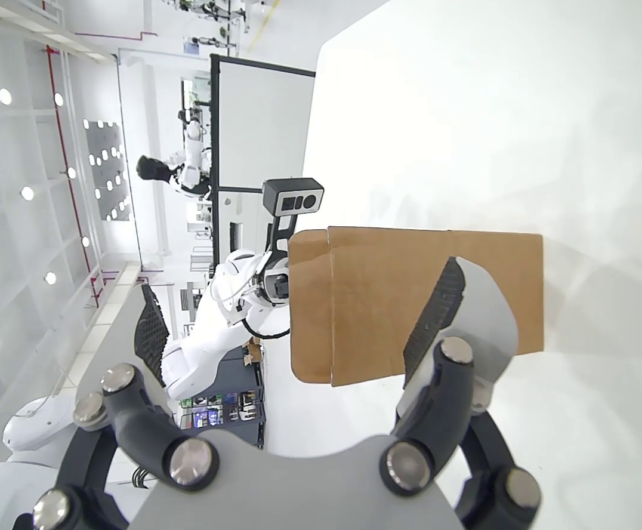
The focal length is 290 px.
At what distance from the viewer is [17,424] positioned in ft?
1.443

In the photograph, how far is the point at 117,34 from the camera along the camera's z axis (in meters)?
4.848

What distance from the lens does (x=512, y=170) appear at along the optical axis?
21.6cm

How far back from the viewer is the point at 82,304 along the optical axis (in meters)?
5.600

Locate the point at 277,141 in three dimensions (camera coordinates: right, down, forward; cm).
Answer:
(-14.3, -38.9, 89.6)

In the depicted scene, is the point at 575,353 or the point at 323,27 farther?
the point at 323,27

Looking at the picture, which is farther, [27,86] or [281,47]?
[27,86]

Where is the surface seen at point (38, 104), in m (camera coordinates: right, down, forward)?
(-5.028, -2.871, 4.556)

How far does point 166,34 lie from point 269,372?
642.8 centimetres

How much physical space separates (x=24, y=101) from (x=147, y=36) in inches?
94.95

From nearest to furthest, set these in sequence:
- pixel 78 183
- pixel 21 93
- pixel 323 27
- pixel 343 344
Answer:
1. pixel 343 344
2. pixel 323 27
3. pixel 21 93
4. pixel 78 183

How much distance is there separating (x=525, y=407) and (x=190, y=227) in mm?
6588

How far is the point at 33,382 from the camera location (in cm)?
424.5

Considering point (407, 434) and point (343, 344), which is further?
point (343, 344)

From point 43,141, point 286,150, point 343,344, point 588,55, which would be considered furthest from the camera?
point 43,141

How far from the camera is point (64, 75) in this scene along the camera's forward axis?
190.34 inches

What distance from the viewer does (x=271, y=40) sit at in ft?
12.734

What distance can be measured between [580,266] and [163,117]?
716.0cm

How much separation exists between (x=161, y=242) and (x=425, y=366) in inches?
273.33

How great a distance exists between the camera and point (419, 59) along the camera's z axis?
1.009 feet

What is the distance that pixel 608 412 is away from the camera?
0.515 feet

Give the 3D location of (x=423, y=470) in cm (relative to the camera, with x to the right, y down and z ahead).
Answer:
(2.0, 4.0, 5.5)

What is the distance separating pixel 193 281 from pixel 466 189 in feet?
22.366
